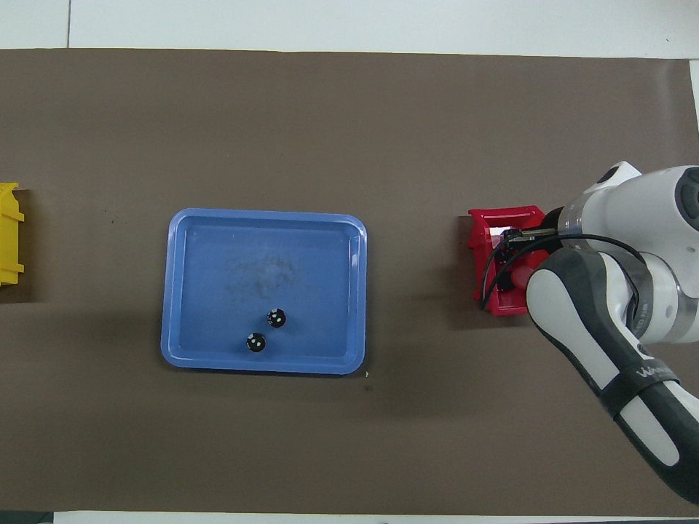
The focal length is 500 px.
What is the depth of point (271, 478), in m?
0.816
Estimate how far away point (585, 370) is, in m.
0.469
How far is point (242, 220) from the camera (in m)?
0.845
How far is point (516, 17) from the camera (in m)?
0.911
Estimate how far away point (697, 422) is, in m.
0.382
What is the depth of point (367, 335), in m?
0.825
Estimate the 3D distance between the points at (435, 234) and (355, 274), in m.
0.160
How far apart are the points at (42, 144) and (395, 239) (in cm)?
64.1
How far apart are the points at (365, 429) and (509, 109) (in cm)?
61.3
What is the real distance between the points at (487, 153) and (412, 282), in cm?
26.8
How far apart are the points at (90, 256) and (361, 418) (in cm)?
53.5
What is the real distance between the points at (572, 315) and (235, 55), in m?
0.693
